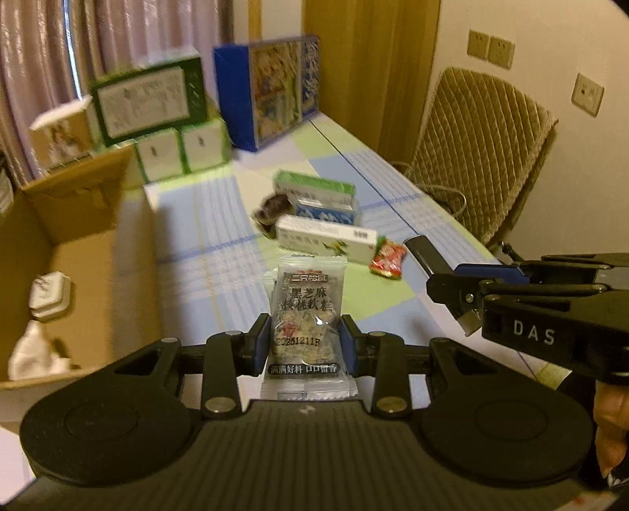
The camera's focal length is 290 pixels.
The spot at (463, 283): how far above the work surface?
Approximately 16.1 cm

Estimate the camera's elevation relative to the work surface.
Approximately 27.9 cm

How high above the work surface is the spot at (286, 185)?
Approximately 5.1 cm

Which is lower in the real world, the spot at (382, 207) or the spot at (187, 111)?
The spot at (382, 207)

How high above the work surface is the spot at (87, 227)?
Approximately 2.5 cm

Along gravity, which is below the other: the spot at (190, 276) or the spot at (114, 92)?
The spot at (190, 276)

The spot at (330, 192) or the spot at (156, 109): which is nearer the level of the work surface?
The spot at (330, 192)

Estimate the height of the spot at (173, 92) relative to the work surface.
Approximately 17.0 cm

